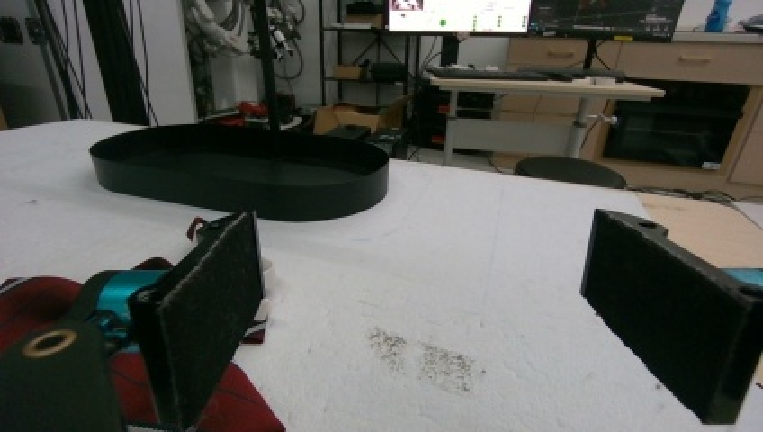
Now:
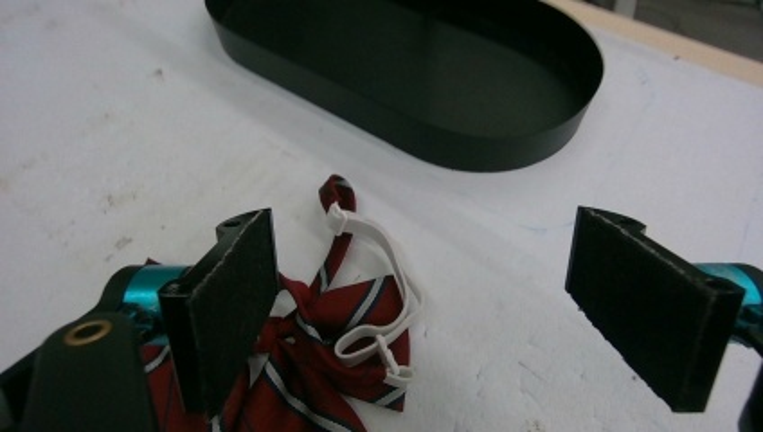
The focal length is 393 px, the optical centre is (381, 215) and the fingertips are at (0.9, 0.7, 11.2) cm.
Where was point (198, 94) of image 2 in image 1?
[73, 208]
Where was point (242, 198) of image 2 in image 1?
[112, 255]
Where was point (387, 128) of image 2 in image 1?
[244, 204]
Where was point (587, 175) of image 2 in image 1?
[395, 214]
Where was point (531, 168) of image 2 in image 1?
[355, 216]
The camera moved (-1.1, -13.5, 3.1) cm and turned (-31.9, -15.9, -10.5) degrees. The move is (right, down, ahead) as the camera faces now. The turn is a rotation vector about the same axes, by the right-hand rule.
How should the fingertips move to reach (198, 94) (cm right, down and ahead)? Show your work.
In image 1: (73, 208)
Lens distortion: small
Corrected for the turn = (73, 208) rotated by (31.9, 15.9, 10.5) degrees = (205, -70)
Disparity in y = -70 - 94 = -164 px
Pixels from centre = -70 - 215 = -285 px
Depth = (focal length * move down - pixels from centre * move ahead) / disparity = (393 * (-13.5) - (-285) * 3.1) / (-164) = (-5305.5 - (-883.5)) / (-164) = -4422 / (-164) = 27.0 cm
Right of the camera = (x - centre x) * depth / focal length = (198 - 381) * 27.0 / 393 = -12.6 cm
Down from the camera = (y - centre y) * depth / focal length = (94 - 215) * 27.0 / 393 = -8.3 cm
Offset = (right, down, depth) - fingertips = (-12.6, -8.3, 27.0) - (0.9, 0.7, 11.2) = (-13.5, -9.0, 15.8) cm
Between the fingers? no
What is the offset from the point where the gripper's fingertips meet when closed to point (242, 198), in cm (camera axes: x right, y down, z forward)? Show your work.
In image 1: (112, 255)
Lens distortion: small
Corrected for the turn = (112, 255) rotated by (31.9, 15.9, 10.5) degrees = (245, -9)
Disparity in y = -9 - 198 = -207 px
Pixels from centre = -9 - 215 = -224 px
Depth = (focal length * move down - pixels from centre * move ahead) / disparity = (393 * (-13.5) - (-224) * 3.1) / (-207) = (-5305.5 - (-694.4)) / (-207) = -4611.1 / (-207) = 22.3 cm
Right of the camera = (x - centre x) * depth / focal length = (242 - 381) * 22.3 / 393 = -7.9 cm
Down from the camera = (y - centre y) * depth / focal length = (198 - 215) * 22.3 / 393 = -1.0 cm
Offset = (right, down, depth) - fingertips = (-7.9, -1.0, 22.3) - (0.9, 0.7, 11.2) = (-8.8, -1.7, 11.1) cm
Between the fingers? no
